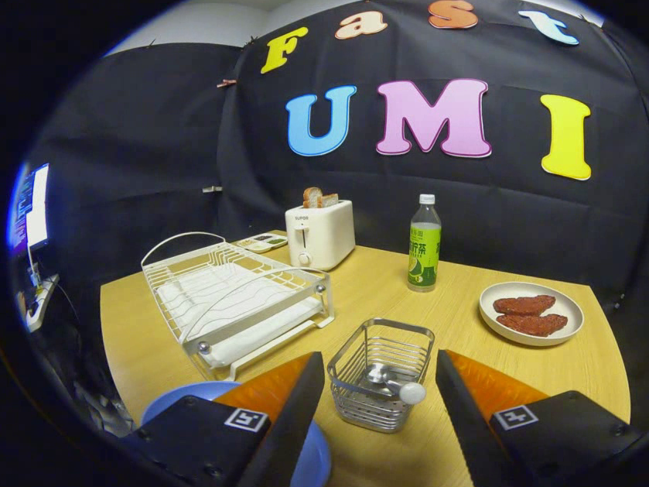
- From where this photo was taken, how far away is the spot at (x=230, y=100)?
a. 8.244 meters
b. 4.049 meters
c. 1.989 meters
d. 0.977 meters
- d.
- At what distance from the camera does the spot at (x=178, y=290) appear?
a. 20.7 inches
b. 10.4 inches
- a.
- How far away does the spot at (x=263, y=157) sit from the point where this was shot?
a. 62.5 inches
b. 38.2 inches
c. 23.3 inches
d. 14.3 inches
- b.
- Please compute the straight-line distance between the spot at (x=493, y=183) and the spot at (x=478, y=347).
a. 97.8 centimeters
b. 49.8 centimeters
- b.
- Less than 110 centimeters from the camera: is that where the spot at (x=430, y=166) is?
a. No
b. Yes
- b.
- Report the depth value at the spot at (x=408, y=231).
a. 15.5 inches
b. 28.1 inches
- b.
